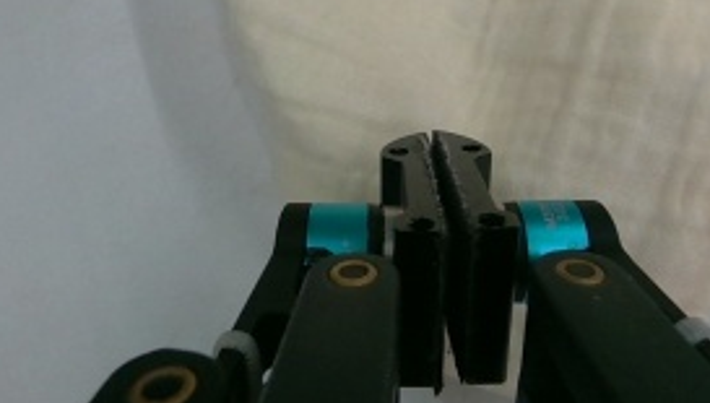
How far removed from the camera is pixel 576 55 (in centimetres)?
13.6

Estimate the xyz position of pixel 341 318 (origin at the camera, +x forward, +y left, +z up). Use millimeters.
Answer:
(63, 1, -13)

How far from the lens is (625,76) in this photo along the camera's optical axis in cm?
13.2

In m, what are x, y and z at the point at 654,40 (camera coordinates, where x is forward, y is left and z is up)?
(0.134, -0.074, 0.040)

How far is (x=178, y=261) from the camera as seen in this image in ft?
0.448

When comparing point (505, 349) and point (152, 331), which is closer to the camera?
point (505, 349)

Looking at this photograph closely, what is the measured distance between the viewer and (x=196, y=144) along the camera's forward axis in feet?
0.477

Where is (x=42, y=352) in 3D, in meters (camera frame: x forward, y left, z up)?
(0.136, 0.073, -0.035)

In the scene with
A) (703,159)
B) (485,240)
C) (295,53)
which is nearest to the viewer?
(485,240)

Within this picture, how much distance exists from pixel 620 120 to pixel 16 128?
15.7 centimetres

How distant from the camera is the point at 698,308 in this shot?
0.116 m

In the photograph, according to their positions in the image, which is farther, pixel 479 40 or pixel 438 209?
pixel 479 40

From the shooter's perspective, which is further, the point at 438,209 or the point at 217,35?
the point at 217,35

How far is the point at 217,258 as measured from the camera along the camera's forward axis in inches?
5.33

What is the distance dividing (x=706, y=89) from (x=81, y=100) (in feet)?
0.524

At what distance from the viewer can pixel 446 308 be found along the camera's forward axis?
0.280 ft

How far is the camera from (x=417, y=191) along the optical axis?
0.280ft

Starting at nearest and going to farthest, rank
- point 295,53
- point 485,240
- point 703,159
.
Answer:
1. point 485,240
2. point 703,159
3. point 295,53

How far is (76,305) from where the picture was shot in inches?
5.43

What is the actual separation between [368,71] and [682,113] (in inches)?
2.92

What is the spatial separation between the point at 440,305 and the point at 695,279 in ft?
0.233
